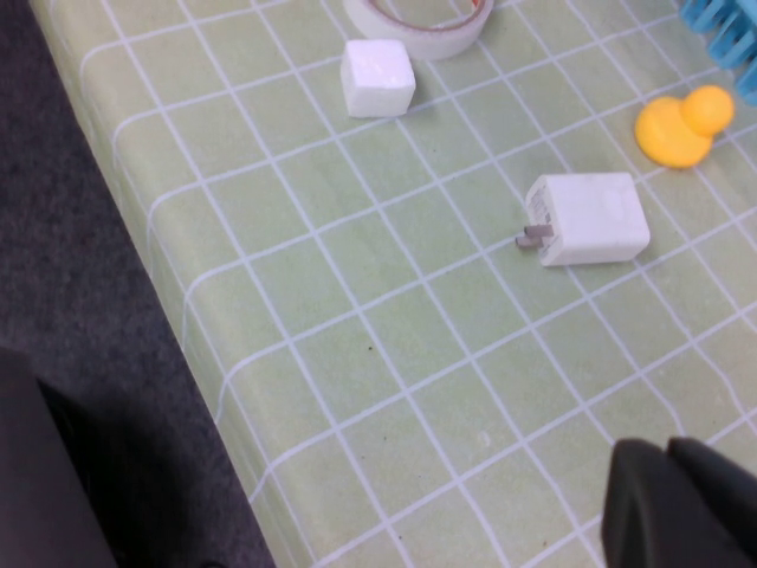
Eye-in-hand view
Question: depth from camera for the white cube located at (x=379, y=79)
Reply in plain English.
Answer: Roughly 14.9 inches.

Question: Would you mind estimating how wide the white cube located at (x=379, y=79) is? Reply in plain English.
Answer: roughly 1.6 inches

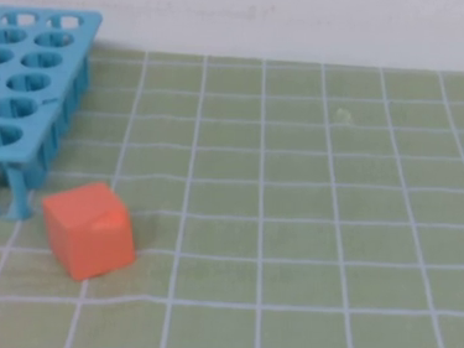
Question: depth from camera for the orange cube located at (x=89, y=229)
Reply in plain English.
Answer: Roughly 15.2 inches.

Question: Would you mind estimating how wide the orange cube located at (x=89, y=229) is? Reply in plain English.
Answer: roughly 1.8 inches

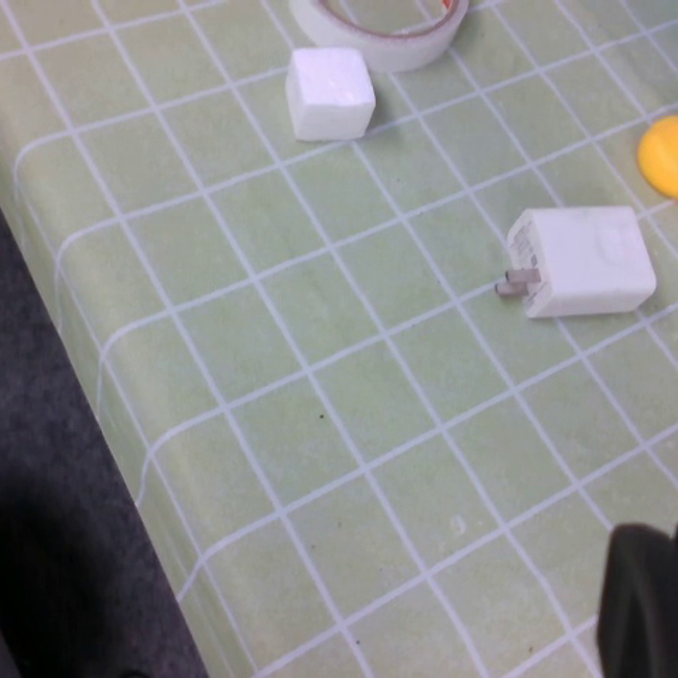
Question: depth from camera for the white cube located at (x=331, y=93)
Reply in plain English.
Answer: Roughly 14.9 inches.

